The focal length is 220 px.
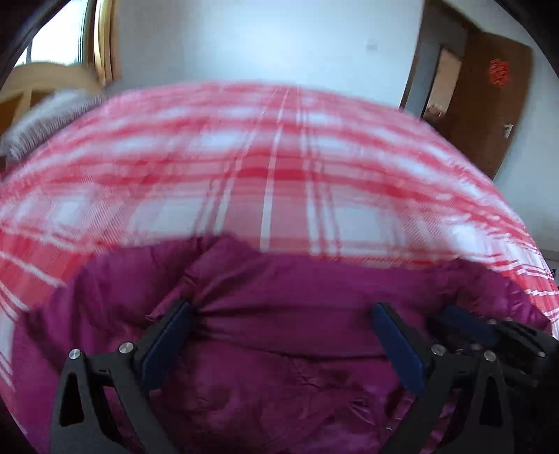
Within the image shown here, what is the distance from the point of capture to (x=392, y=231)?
0.17m

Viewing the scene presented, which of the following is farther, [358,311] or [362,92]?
[362,92]

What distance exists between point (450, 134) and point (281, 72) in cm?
196.0

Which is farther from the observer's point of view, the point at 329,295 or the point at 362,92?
the point at 362,92

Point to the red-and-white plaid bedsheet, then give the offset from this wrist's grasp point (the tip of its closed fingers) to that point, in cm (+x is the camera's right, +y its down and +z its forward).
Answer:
(280, 157), offset (-0.2, -13.1, 10.6)

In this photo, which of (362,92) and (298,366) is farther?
(362,92)

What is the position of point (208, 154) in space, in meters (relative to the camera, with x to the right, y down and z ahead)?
(-0.090, -0.106, 0.239)

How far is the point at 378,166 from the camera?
26.1cm

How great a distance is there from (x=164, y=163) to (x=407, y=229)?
0.917 feet

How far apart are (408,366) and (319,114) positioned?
487 millimetres

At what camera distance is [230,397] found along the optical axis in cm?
8.0

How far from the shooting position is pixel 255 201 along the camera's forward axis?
7.14 inches

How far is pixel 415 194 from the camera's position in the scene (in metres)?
0.23

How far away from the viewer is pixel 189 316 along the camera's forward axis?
0.323ft

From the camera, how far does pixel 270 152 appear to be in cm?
24.5

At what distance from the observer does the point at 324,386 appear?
90mm

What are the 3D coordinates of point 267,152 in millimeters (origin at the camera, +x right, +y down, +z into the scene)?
(-17, -107, 245)
